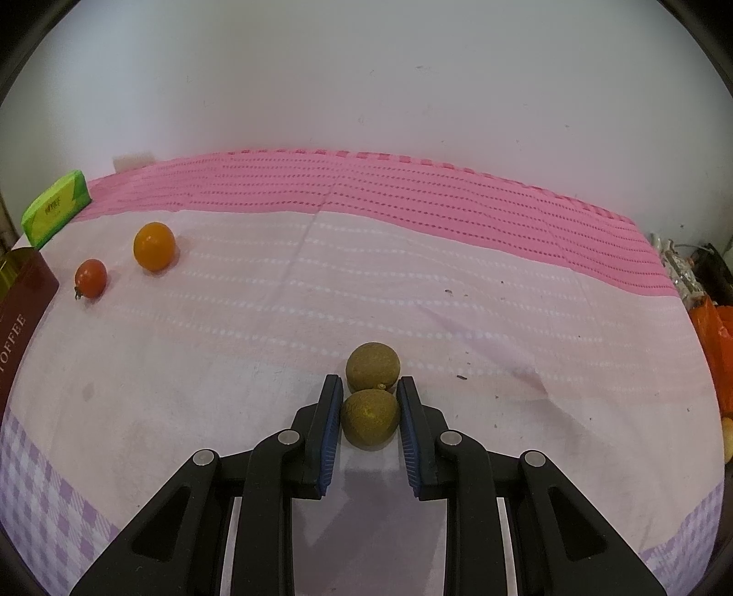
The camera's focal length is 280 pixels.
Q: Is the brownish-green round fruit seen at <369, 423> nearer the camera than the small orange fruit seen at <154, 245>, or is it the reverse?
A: brownish-green round fruit
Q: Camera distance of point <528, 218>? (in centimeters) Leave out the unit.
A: 24.9
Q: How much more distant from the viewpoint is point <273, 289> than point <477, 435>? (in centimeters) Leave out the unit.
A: 4.4
